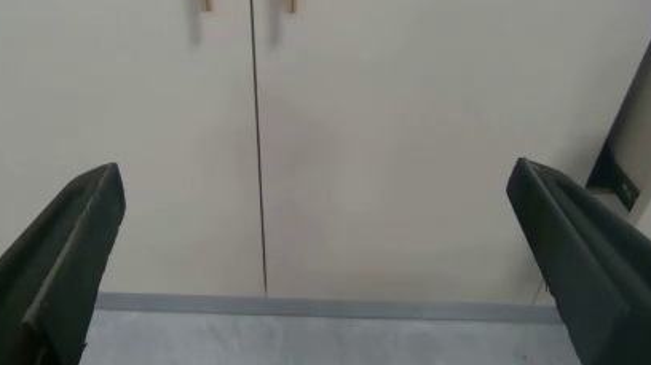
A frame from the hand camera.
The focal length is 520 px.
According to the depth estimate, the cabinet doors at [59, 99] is 582 mm from the camera.
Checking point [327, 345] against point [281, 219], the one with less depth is point [281, 219].
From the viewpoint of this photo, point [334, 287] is 818 mm away.
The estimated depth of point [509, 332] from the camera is 915 mm.
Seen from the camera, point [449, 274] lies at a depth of 803 mm.
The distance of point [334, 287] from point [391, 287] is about 90 mm.
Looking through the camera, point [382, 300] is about 834 mm away.
